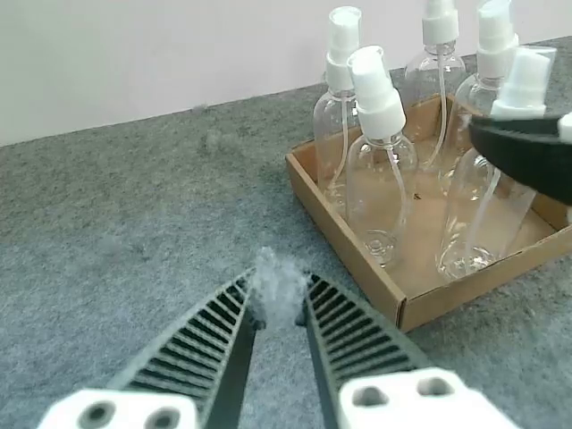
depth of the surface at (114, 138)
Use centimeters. 43.3
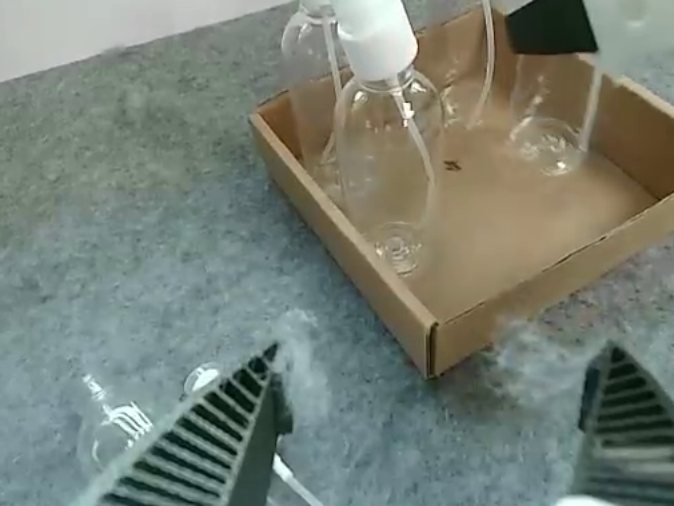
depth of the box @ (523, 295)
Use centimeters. 23.4
